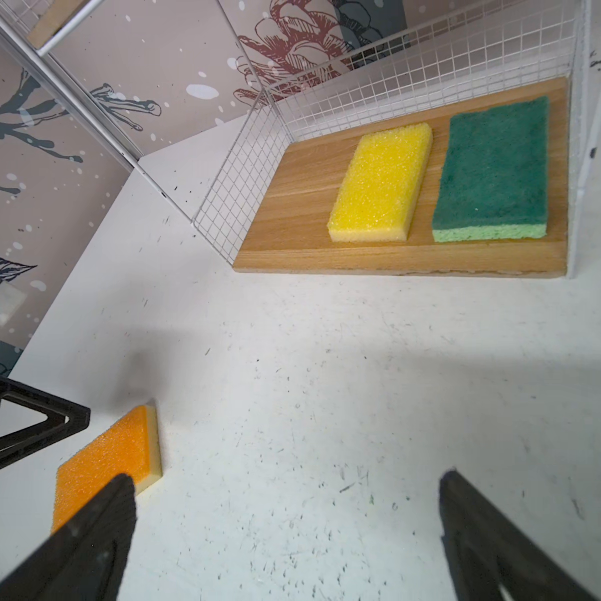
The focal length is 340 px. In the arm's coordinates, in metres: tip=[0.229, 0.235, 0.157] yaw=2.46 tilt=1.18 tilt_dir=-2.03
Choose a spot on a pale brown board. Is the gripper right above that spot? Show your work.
Pale brown board: at (289, 245)
Spot straight below the gripper: (402, 532)
Gap right in the picture ≈ -0.060 m
Gap up in the picture ≈ 0.234 m
Picture right, in the arm's axes = (cos(yaw), sin(yaw)) = (cos(2.46), sin(2.46)) = (-0.777, 0.630)
Picture up, in the arm's axes = (-sin(yaw), cos(yaw)) = (-0.630, -0.777)
Move = gap right * picture right + gap up * picture up = -0.060 * (-0.777, 0.630) + 0.234 * (-0.630, -0.777) = (-0.101, -0.220) m
Goal = tip + move = (0.229, 0.235) + (-0.101, -0.220) = (0.128, 0.015) m
Distance to move = sqrt((-0.101)^2 + (-0.220)^2) = 0.242 m
Lined up (within 0.02 m)? 0.242 >= 0.02, so no
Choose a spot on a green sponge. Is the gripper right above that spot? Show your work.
Green sponge: at (493, 195)
Spot straight below the gripper: (402, 532)
Gap right in the picture ≈ 0.112 m
Gap up in the picture ≈ 0.178 m
Picture right, in the arm's axes = (cos(yaw), sin(yaw)) = (cos(2.46), sin(2.46)) = (-0.777, 0.630)
Picture up, in the arm's axes = (-sin(yaw), cos(yaw)) = (-0.630, -0.777)
Move = gap right * picture right + gap up * picture up = 0.112 * (-0.777, 0.630) + 0.178 * (-0.630, -0.777) = (-0.199, -0.068) m
Goal = tip + move = (0.229, 0.235) + (-0.199, -0.068) = (0.030, 0.167) m
Distance to move = sqrt((-0.199)^2 + (-0.068)^2) = 0.210 m
Lined up (within 0.02 m)? 0.210 >= 0.02, so no
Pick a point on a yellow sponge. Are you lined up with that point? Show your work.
Yellow sponge: at (373, 211)
Spot straight below the gripper: (402, 532)
Gap right in the picture ≈ 0.030 m (measured in the arm's xy plane; from this camera angle, the point appears left of the landing spot)
Gap up in the picture ≈ 0.209 m
Picture right, in the arm's axes = (cos(yaw), sin(yaw)) = (cos(2.46), sin(2.46)) = (-0.777, 0.630)
Picture up, in the arm's axes = (-sin(yaw), cos(yaw)) = (-0.630, -0.777)
Move = gap right * picture right + gap up * picture up = 0.030 * (-0.777, 0.630) + 0.209 * (-0.630, -0.777) = (-0.155, -0.143) m
Goal = tip + move = (0.229, 0.235) + (-0.155, -0.143) = (0.074, 0.092) m
Distance to move = sqrt((-0.155)^2 + (-0.143)^2) = 0.211 m
Lined up (within 0.02 m)? 0.211 >= 0.02, so no
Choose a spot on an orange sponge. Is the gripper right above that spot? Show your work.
Orange sponge: at (122, 452)
Spot straight below the gripper: (402, 532)
Gap right in the picture ≈ -0.242 m
Gap up in the picture ≈ 0.069 m
Picture right, in the arm's axes = (cos(yaw), sin(yaw)) = (cos(2.46), sin(2.46)) = (-0.777, 0.630)
Picture up, in the arm's axes = (-sin(yaw), cos(yaw)) = (-0.630, -0.777)
Move = gap right * picture right + gap up * picture up = -0.242 * (-0.777, 0.630) + 0.069 * (-0.630, -0.777) = (0.145, -0.206) m
Goal = tip + move = (0.229, 0.235) + (0.145, -0.206) = (0.374, 0.029) m
Distance to move = sqrt(0.145^2 + (-0.206)^2) = 0.252 m
Lined up (within 0.02 m)? 0.252 >= 0.02, so no
